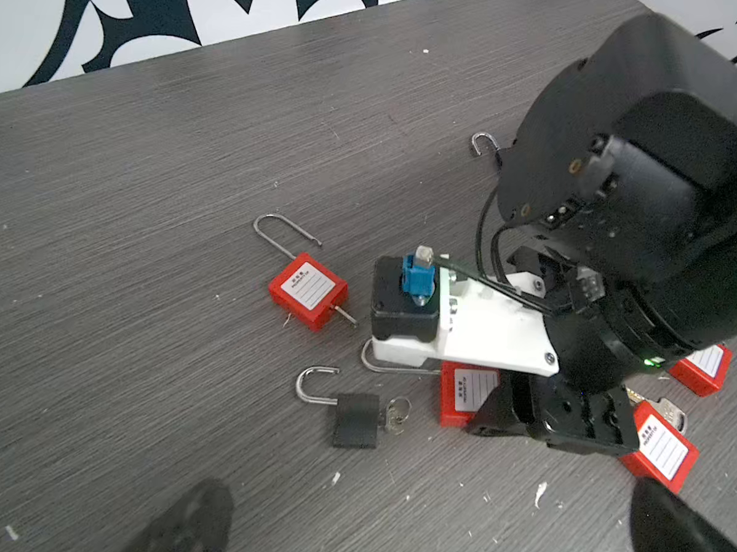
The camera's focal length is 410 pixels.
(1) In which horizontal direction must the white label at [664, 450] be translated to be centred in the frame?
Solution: left
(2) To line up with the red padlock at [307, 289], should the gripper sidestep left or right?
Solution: left
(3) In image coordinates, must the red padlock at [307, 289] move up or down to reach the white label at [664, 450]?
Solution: down
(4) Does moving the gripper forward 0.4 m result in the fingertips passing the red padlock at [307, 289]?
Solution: yes
